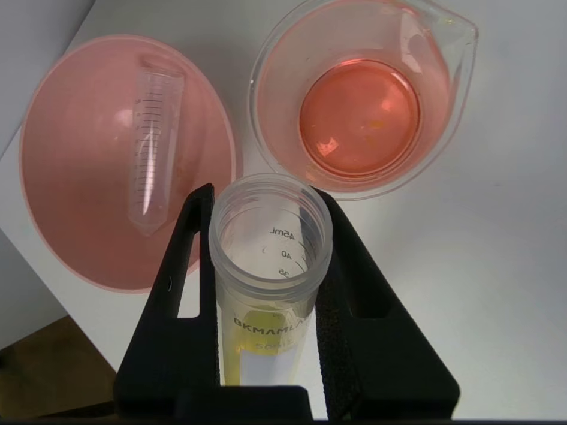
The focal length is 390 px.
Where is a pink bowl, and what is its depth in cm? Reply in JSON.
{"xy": [76, 132], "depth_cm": 27.3}
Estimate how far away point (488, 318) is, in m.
0.236
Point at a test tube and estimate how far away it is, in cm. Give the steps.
Location: (159, 81)
Edges: (133, 149), (175, 154)
Size in the image = √((175 - 133)² + (154 - 149)²) = 42 px
Physical size ≈ 2.8 cm
Depth = focal length × physical size / size in the image = 390 × 2.8 / 42 = 26.0 cm
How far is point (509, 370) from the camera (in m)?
0.235
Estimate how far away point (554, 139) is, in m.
0.213
